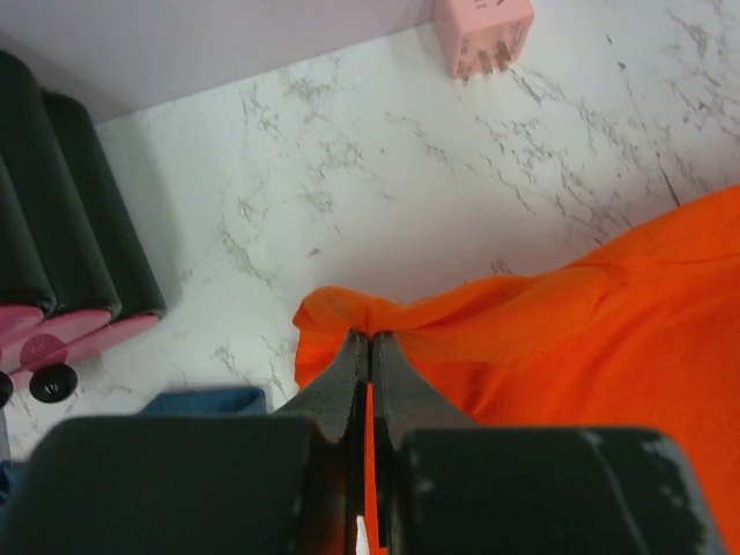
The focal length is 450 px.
**Question:** Taking depth into account, what's the distance between the spot at 353,163 and the spot at 201,215, in centimetres? Answer in JSON.
**Answer:** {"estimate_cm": 13.7}

**Question:** The spot at 353,163 or the spot at 686,356, which one's closer? Answer in JSON.
**Answer:** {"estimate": "spot at 686,356"}

**Question:** Need depth of the spot at 287,287 from the camera. Answer in centimetres. Answer in JSON.
**Answer:** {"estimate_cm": 37.6}

